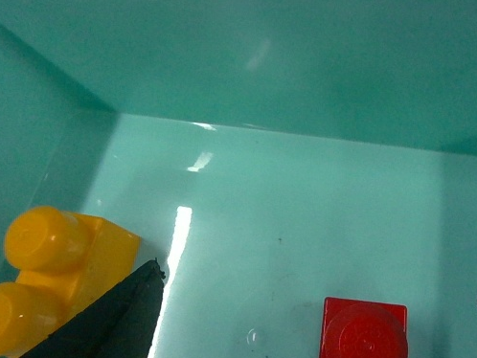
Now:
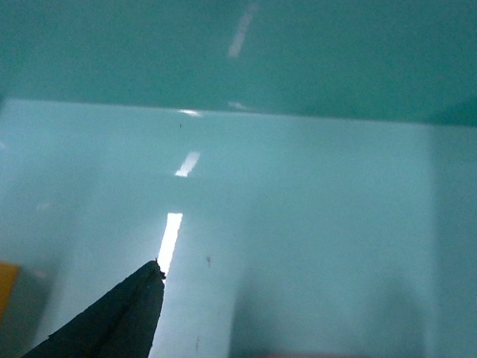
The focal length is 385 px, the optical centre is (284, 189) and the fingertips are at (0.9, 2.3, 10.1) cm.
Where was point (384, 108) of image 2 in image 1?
[395, 136]
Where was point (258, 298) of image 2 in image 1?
[314, 267]
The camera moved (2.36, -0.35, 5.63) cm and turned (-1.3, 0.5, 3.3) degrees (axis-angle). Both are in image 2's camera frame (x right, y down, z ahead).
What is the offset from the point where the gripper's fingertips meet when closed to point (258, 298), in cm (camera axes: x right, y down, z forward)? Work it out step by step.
In image 1: (314, 267)
Lens distortion: small
Corrected for the turn = (314, 267) rotated by (1.3, -0.5, -3.3) degrees = (315, 256)
Parallax in x = 315 - 258 = 57 px
Pixels from centre = 315 - 284 = 31 px
Depth = (focal length · move right - pixels from centre · move ahead) / parallax = (385 · 2.36 - 31 · 5.63) / 57 = (908.6 - 174.53) / 57 = 734.07 / 57 = 12.9 cm
Right of the camera = (x - centre x) · depth / focal length = (258 - 284) · 12.9 / 385 = -0.9 cm
Down from the camera = (y - centre y) · depth / focal length = (298 - 189) · 12.9 / 385 = 3.7 cm
From the fingertips = (right, down, depth) - fingertips = (-0.9, 3.7, 12.9) - (0.9, 2.3, 10.1) = (-1.8, 1.4, 2.8) cm
Between the fingers? no
